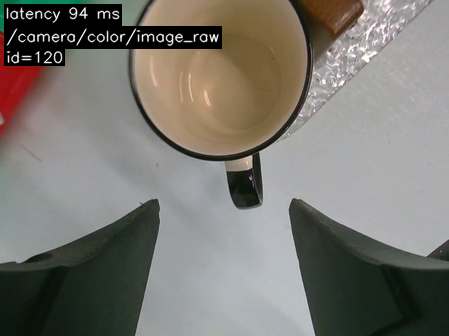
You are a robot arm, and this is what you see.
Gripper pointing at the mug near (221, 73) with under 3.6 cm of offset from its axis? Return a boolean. True
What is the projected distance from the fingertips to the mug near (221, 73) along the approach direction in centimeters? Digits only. 10.3
